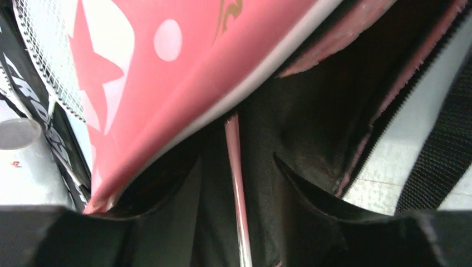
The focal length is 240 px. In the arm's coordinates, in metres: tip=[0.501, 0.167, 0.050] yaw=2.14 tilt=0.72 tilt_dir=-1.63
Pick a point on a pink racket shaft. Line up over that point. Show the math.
Pink racket shaft: pixel (234, 151)
Where the gripper would land: (262, 139)
Offset right in the picture ≈ -0.024 m
Offset up in the picture ≈ -0.017 m
Picture right, in the arm's axes = (cos(yaw), sin(yaw)) = (cos(2.14), sin(2.14)) = (-0.539, 0.842)
Picture up, in the arm's axes = (-sin(yaw), cos(yaw)) = (-0.842, -0.539)
Move = offset right × picture right + offset up × picture up = -0.024 × (-0.539, 0.842) + (-0.017) × (-0.842, -0.539) = (0.027, -0.011) m
New position = tip + move = (0.501, 0.167) + (0.027, -0.011) = (0.528, 0.156) m
Length of the move = √(0.027² + (-0.011)²) = 0.029 m
Already lined up (within 0.02 m)? 0.029 ≥ 0.02, so no
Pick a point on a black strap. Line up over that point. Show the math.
Black strap: pixel (436, 161)
Where the gripper would land: (262, 139)
Offset right in the picture ≈ 0.096 m
Offset up in the picture ≈ 0.019 m (measured parallel to the ground, though from here the point appears below the landing spot)
Picture right, in the arm's axes = (cos(yaw), sin(yaw)) = (cos(2.14), sin(2.14)) = (-0.539, 0.842)
Picture up, in the arm's axes = (-sin(yaw), cos(yaw)) = (-0.842, -0.539)
Move = offset right × picture right + offset up × picture up = 0.096 × (-0.539, 0.842) + 0.019 × (-0.842, -0.539) = (-0.068, 0.071) m
New position = tip + move = (0.501, 0.167) + (-0.068, 0.071) = (0.433, 0.238) m
Length of the move = √((-0.068)² + 0.071²) = 0.098 m
Already lined up (within 0.02 m)? 0.098 ≥ 0.02, so no
